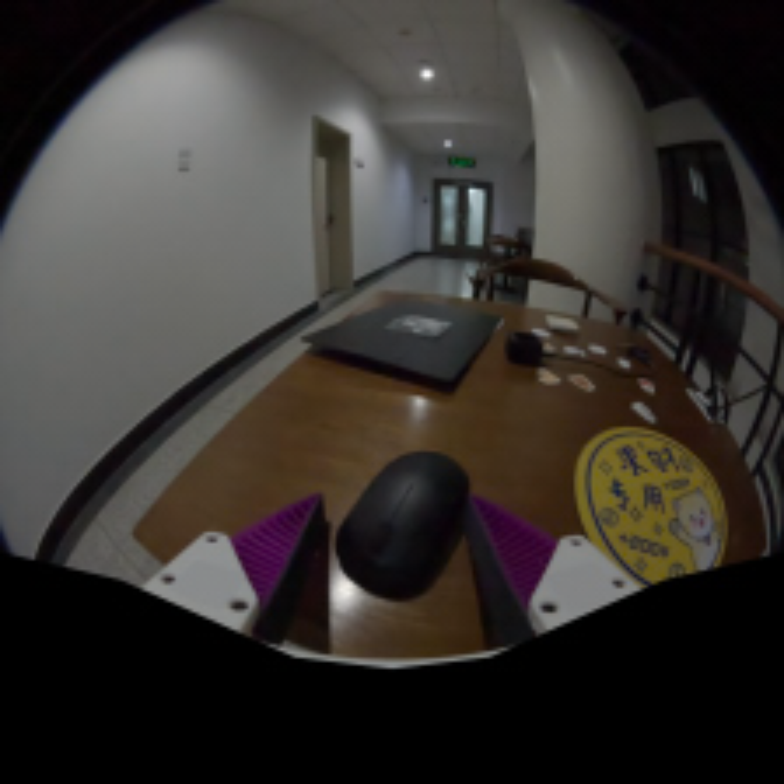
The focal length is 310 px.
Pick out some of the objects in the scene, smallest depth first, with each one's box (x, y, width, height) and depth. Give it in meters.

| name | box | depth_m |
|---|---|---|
| black laptop | [304, 301, 200, 84] | 0.435 |
| wooden chair | [472, 256, 154, 70] | 1.200 |

